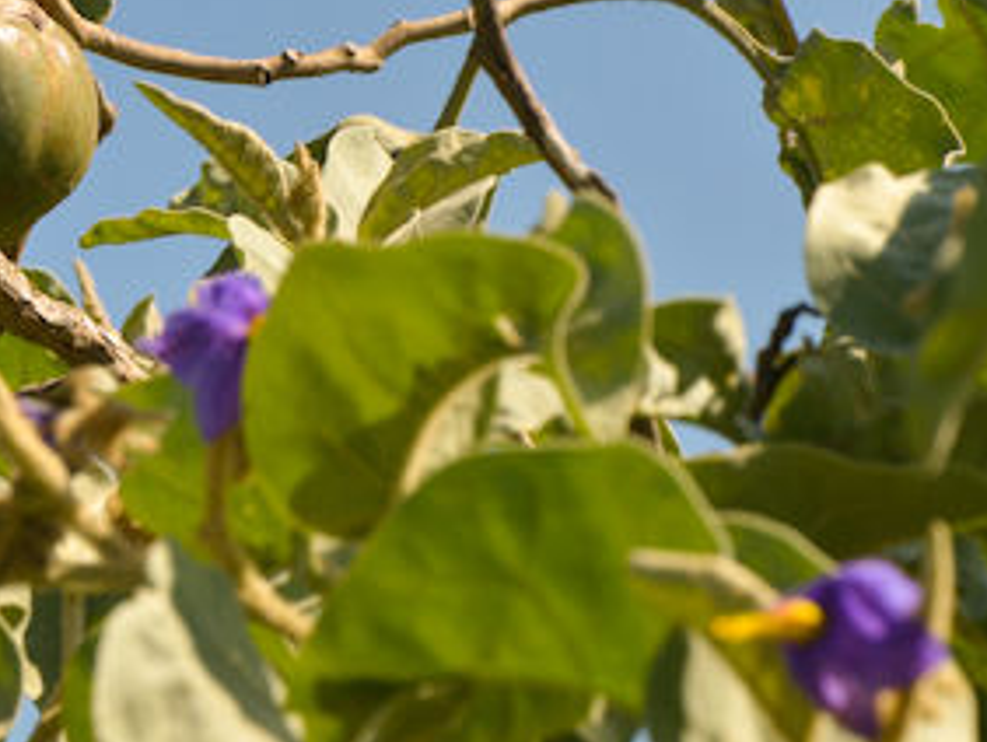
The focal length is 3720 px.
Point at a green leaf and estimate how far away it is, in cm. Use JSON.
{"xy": [516, 572], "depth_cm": 90.1}
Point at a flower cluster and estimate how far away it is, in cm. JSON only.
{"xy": [848, 638], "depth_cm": 84.4}
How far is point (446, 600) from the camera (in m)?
0.909
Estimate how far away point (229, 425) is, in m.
0.972
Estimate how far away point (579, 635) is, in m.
0.910
